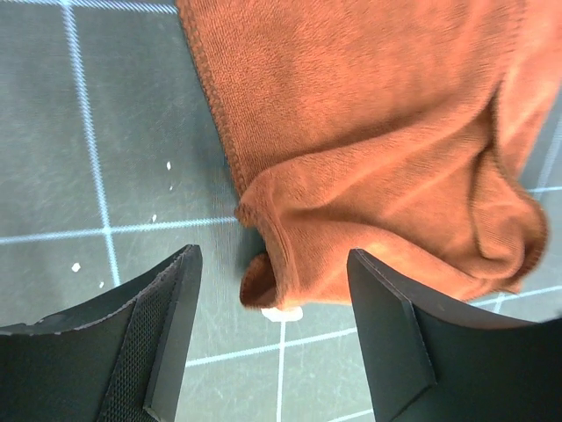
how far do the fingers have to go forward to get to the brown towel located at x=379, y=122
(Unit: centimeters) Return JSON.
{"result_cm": 9.4}

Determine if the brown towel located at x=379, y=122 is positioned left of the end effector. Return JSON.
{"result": false}

